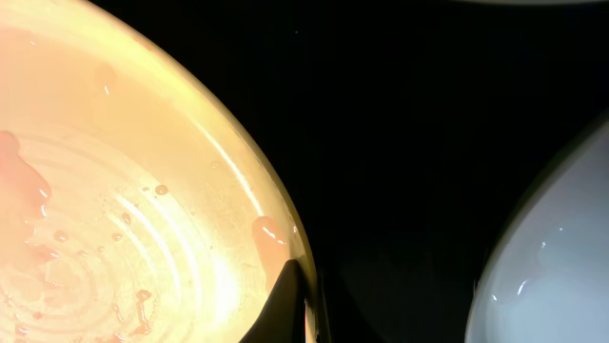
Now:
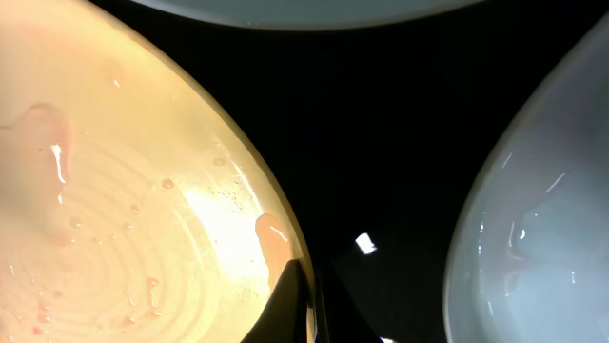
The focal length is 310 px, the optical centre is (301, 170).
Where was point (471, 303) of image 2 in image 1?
[479, 310]
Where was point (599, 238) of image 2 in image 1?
out of view
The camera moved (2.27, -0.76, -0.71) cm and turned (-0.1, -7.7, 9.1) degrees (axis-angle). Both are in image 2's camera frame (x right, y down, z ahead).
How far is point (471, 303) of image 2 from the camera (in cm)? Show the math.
Same point in image 1: (479, 310)
Lens distortion: small
Corrected for the turn = (479, 310) rotated by (0.1, 7.7, -9.1) degrees = (562, 287)
Shift in x = 562 - 471 = 91 px
Pixels from centre = 562 - 301 = 261 px
Depth = (focal length * move right - pixels from centre * move ahead) / shift = (310 * 2.27 - 261 * (-0.71)) / 91 = (703.7 - (-185.31)) / 91 = 889.01 / 91 = 9.8 cm
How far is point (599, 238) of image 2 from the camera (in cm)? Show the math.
Same point in image 1: out of view, so can't triangulate
Depth: about 7.9 cm
